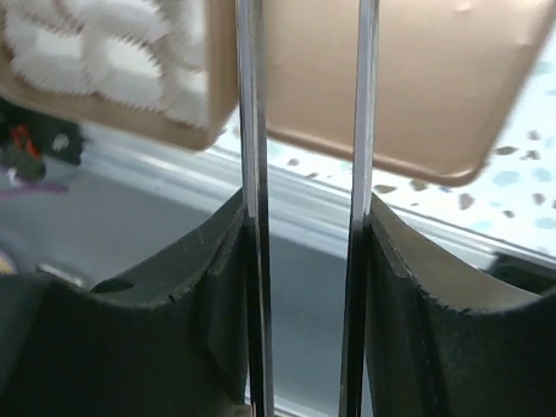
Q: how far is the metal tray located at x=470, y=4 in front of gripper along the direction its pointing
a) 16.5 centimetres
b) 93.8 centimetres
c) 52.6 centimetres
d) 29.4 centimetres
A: a
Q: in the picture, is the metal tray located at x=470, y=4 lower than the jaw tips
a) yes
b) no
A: b
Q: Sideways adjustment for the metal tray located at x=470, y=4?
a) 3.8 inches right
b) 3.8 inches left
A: a
